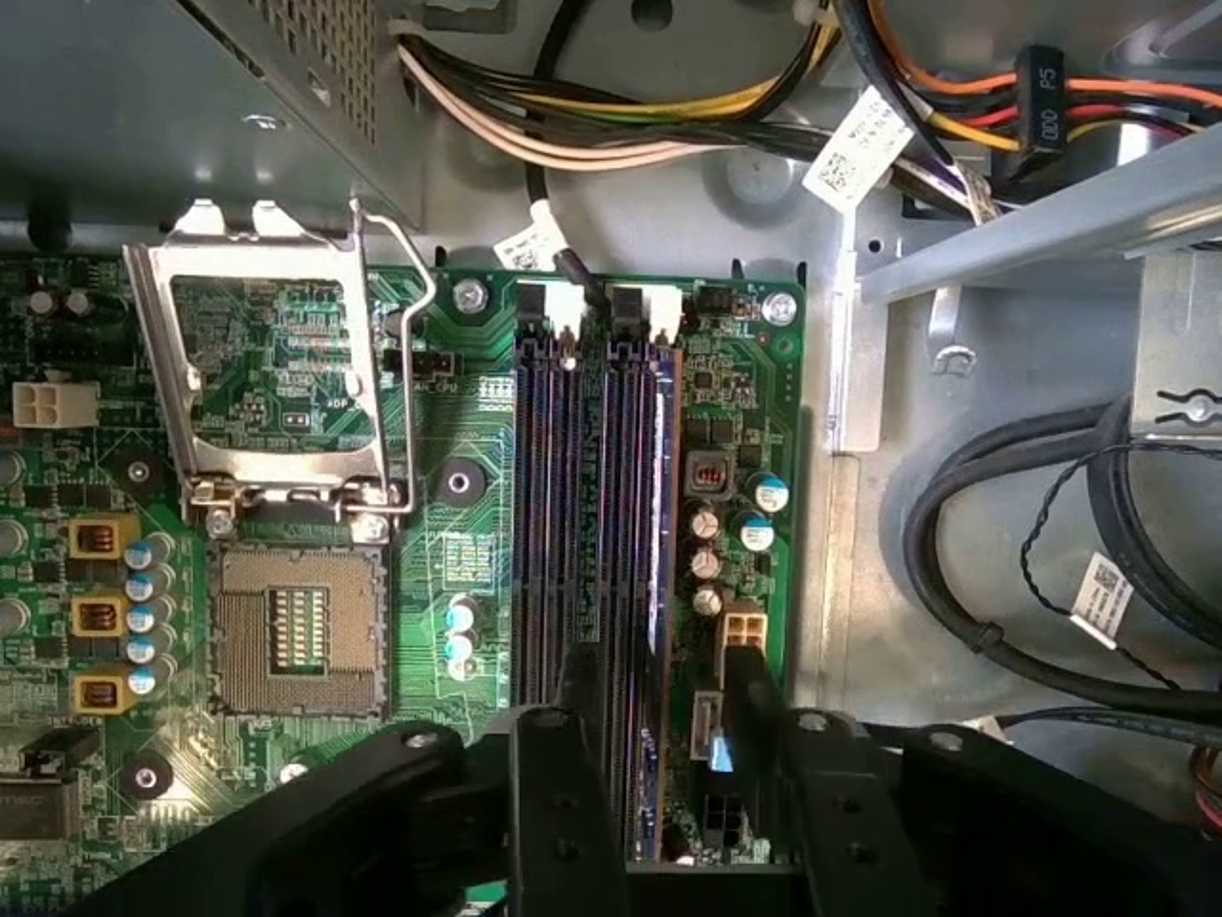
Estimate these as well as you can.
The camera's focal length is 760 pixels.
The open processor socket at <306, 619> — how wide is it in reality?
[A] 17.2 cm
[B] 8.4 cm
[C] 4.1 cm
C
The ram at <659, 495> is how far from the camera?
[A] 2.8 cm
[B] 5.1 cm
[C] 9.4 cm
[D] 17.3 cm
D
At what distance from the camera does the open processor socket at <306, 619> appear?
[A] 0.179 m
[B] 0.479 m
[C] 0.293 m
A
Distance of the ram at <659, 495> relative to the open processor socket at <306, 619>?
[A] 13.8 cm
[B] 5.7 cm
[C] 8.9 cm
C
